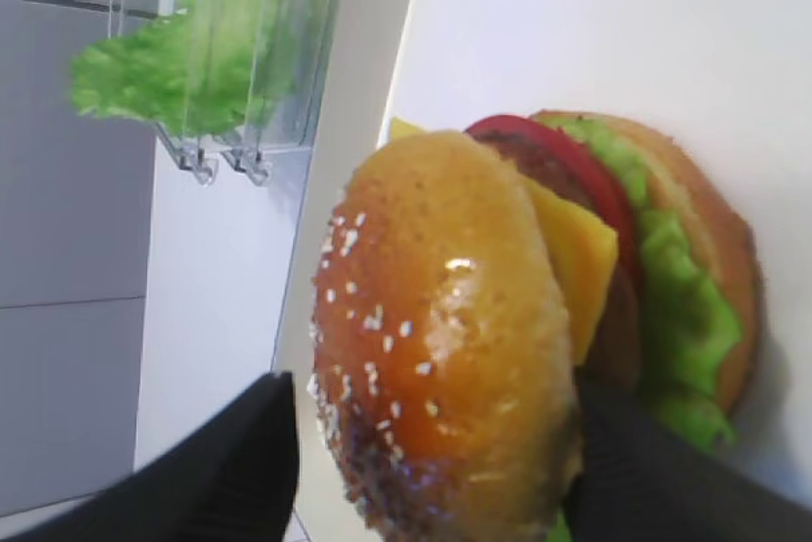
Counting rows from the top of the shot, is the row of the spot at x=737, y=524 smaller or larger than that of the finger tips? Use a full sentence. The row number is larger for the spot at x=737, y=524.
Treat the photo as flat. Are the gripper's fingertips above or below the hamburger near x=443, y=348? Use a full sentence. In the photo, the gripper's fingertips are below the hamburger near x=443, y=348.
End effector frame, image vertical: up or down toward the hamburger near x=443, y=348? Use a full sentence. As shown by the wrist cam, the gripper reaches the hamburger near x=443, y=348 in aim by moving up.
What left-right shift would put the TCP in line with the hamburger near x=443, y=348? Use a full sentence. For the fingers to line up with the hamburger near x=443, y=348, the hand should shift 0.3 cm to the right.
